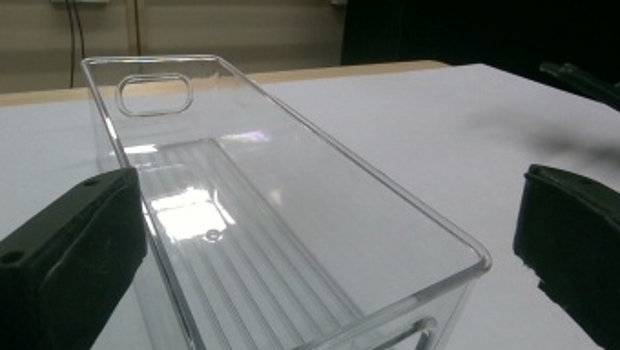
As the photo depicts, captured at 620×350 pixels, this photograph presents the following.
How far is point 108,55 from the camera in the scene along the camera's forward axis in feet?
4.38

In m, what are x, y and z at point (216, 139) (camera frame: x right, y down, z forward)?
(-0.080, -0.030, 0.331)

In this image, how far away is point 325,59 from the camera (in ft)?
6.57

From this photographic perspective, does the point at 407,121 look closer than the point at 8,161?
No

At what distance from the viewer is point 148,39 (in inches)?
55.28

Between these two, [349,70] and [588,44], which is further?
[588,44]

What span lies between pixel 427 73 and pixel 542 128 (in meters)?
0.21

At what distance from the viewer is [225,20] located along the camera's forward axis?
156.0 centimetres

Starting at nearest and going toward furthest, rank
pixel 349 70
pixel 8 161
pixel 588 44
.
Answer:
pixel 8 161, pixel 349 70, pixel 588 44

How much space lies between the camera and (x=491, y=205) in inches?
12.19

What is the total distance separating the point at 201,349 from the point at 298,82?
1.448ft

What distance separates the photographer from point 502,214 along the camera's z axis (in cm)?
30.0

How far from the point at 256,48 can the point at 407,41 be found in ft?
2.11

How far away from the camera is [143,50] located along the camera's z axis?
4.627ft

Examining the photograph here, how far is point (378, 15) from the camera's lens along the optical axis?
4.983 feet

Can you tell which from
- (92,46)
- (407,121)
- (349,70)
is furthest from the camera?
(92,46)

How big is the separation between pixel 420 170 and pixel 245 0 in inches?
57.69

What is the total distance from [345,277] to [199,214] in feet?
0.34

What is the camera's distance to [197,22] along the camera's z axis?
4.896ft

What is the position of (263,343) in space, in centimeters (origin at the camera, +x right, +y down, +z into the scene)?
(-2.1, 7.6, 18.2)

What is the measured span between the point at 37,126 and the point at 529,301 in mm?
378

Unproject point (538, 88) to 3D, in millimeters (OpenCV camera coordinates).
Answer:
(356, -136, 626)
